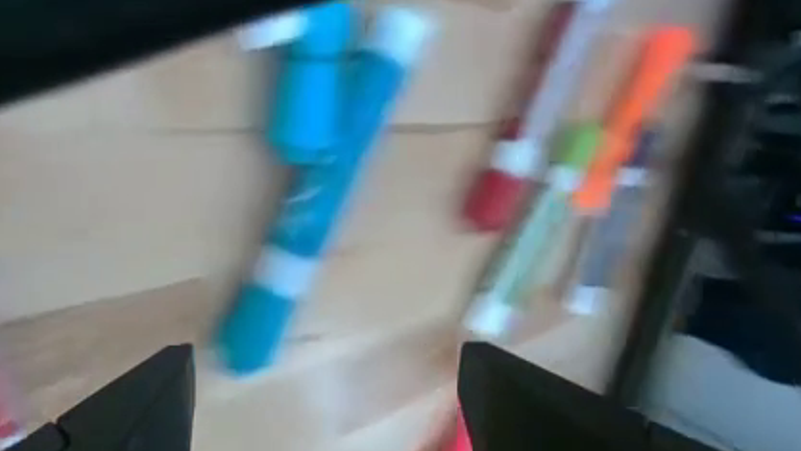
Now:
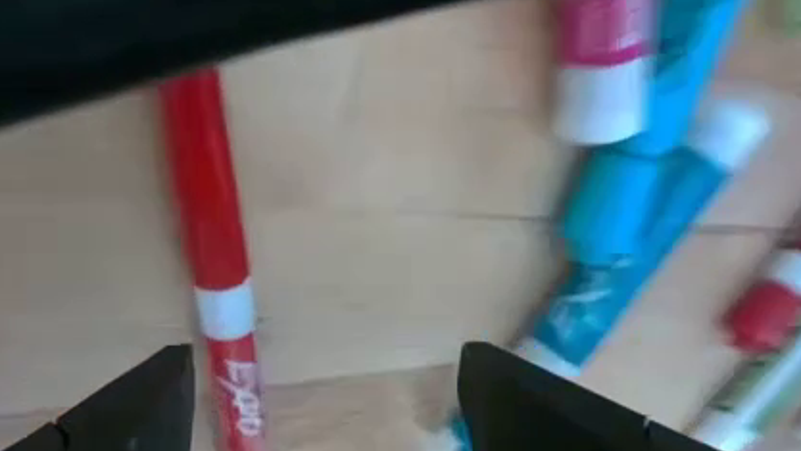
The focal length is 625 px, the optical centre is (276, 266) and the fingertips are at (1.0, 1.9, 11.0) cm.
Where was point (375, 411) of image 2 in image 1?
[129, 334]
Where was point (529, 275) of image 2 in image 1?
[252, 185]
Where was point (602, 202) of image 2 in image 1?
[295, 105]
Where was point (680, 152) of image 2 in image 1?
[359, 54]
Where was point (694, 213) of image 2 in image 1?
[382, 106]
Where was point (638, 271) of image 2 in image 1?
[345, 165]
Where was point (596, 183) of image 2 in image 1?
[288, 89]
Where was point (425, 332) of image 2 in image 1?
[161, 253]
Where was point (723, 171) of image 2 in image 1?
[400, 67]
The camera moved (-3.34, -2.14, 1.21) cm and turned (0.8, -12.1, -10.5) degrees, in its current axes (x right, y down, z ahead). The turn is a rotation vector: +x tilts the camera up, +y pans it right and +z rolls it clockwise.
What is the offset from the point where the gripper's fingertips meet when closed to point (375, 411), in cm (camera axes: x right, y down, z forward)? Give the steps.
Match in image 1: (129, 334)
Lens distortion: small
Corrected for the turn = (129, 334) rotated by (-0.8, 12.1, 10.5) degrees = (252, 325)
Parallax in x = 252 - 375 = -123 px
Pixels from centre = 252 - 276 = -24 px
Depth = (focal length × move right - pixels from centre × move ahead) / parallax = (625 × (-3.34) - (-24) × 1.21) / (-123) = (-2087.5 - (-29.04)) / (-123) = -2058.46 / (-123) = 16.7 cm
Right of the camera = (x - centre x) × depth / focal length = (375 - 276) × 16.7 / 625 = 2.6 cm
Down from the camera = (y - centre y) × depth / focal length = (411 - 266) × 16.7 / 625 = 3.9 cm
From the fingertips = (right, down, depth) - fingertips = (2.6, 3.9, 16.7) - (1.0, 1.9, 11.0) = (1.6, 2.0, 5.7) cm
Is that point where the fingertips would close? no
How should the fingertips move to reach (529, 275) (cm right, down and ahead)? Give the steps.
Match in image 1: (252, 185)
Lens distortion: small
Corrected for the turn = (252, 185) rotated by (-0.8, 12.1, 10.5) degrees = (399, 202)
Parallax in x = 399 - 529 = -130 px
Pixels from centre = 399 - 276 = 123 px
Depth = (focal length × move right - pixels from centre × move ahead) / parallax = (625 × (-3.34) - 123 × 1.21) / (-130) = (-2087.5 - 148.83) / (-130) = -2236.33 / (-130) = 17.2 cm
Right of the camera = (x - centre x) × depth / focal length = (529 - 276) × 17.2 / 625 = 7.0 cm
Down from the camera = (y - centre y) × depth / focal length = (275 - 266) × 17.2 / 625 = 0.2 cm
From the fingertips = (right, down, depth) - fingertips = (7.0, 0.2, 17.2) - (1.0, 1.9, 11.0) = (6.0, -1.7, 6.2) cm
Is that point where the fingertips would close? no
